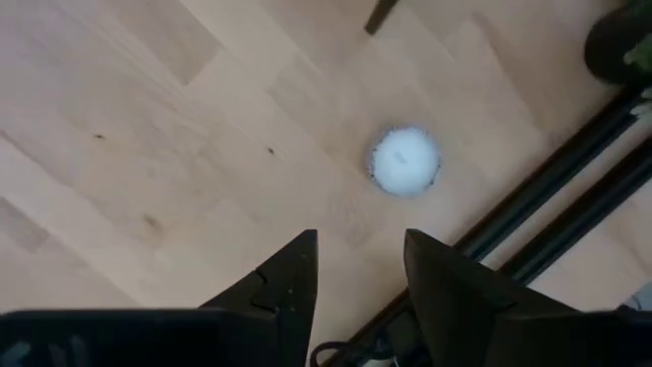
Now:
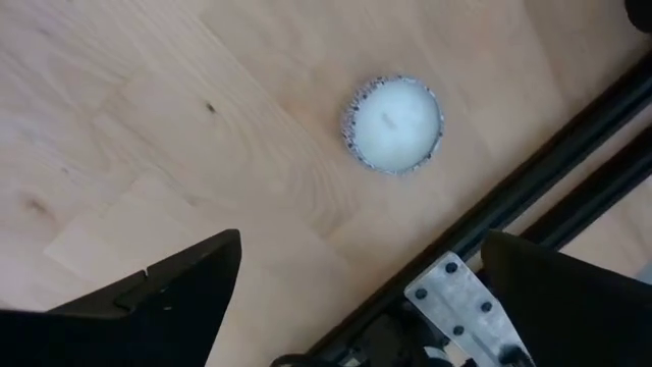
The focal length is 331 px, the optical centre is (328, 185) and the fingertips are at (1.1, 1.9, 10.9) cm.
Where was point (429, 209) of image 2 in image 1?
[439, 224]
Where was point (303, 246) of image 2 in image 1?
[340, 254]
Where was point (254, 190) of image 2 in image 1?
[301, 210]
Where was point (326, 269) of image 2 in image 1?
[359, 274]
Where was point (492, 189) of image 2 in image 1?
[493, 208]
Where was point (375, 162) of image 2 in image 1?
[391, 188]
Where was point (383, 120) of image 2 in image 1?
[396, 157]
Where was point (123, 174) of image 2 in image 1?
[209, 199]
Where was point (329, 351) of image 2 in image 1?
[364, 340]
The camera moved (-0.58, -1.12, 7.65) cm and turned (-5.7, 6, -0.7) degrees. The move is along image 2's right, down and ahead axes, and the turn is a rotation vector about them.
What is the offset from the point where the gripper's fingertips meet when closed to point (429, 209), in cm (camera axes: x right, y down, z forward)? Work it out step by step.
Same point in image 1: (439, 224)
Lens distortion: small
Corrected for the turn = (439, 224) rotated by (5.7, -6, 0.7) degrees = (401, 191)
Parallax in x = 401 - 429 = -28 px
Pixels from centre = 401 - 328 = 73 px
Depth = (focal length · move right - pixels from centre · move ahead) / parallax = (331 · (-0.58) - 73 · 7.65) / (-28) = (-191.98 - 558.45) / (-28) = -750.43 / (-28) = 26.8 cm
Right of the camera = (x - centre x) · depth / focal length = (429 - 328) · 26.8 / 331 = 8.2 cm
Down from the camera = (y - centre y) · depth / focal length = (209 - 185) · 26.8 / 331 = 1.9 cm
From the fingertips = (right, down, depth) - fingertips = (8.2, 1.9, 26.8) - (1.1, 1.9, 10.9) = (7.1, 0.0, 15.9) cm
If I closed now, would that point be between the fingertips? no
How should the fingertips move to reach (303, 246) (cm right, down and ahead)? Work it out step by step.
Same point in image 1: (340, 254)
Lens distortion: small
Corrected for the turn = (340, 254) rotated by (5.7, -6, 0.7) degrees = (305, 220)
Parallax in y = 220 - 246 = -26 px
Pixels from centre = 220 - 185 = 35 px
Depth = (focal length · move down - pixels from centre · move ahead) / parallax = (331 · (-1.12) - 35 · 7.65) / (-26) = (-370.72 - 267.75) / (-26) = -638.47 / (-26) = 24.6 cm
Right of the camera = (x - centre x) · depth / focal length = (303 - 328) · 24.6 / 331 = -1.9 cm
Down from the camera = (y - centre y) · depth / focal length = (246 - 185) · 24.6 / 331 = 4.5 cm
From the fingertips = (right, down, depth) - fingertips = (-1.9, 4.5, 24.6) - (1.1, 1.9, 10.9) = (-3.0, 2.6, 13.7) cm
If I closed now, would that point be between the fingertips? no
